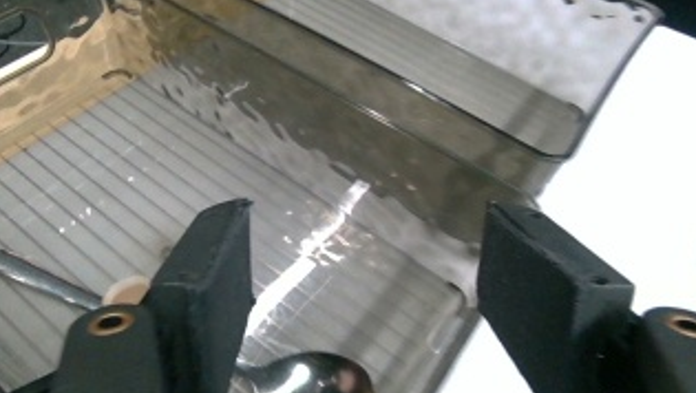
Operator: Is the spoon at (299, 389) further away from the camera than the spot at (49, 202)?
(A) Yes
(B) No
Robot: (B)
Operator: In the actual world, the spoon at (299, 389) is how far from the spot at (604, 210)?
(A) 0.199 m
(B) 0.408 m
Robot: (A)
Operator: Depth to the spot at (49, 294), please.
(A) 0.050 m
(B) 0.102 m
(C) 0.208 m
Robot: (C)
